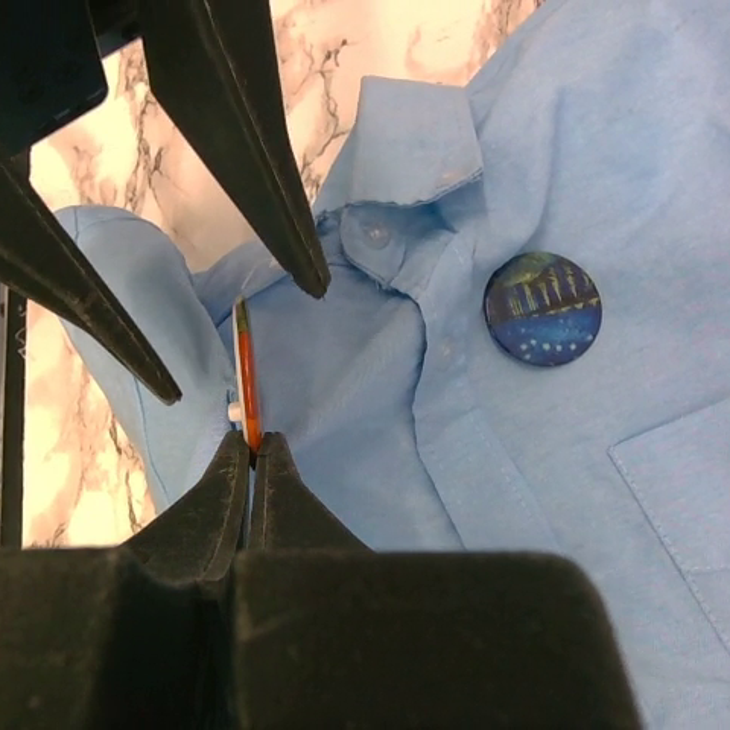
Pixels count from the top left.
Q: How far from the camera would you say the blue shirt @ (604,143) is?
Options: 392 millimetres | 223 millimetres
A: 223 millimetres
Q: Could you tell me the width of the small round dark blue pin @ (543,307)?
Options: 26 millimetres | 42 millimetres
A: 42 millimetres
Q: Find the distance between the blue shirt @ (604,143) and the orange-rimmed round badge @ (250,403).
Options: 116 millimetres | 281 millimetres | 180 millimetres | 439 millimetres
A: 180 millimetres
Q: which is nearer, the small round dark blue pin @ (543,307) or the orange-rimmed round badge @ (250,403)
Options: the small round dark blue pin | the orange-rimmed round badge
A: the orange-rimmed round badge
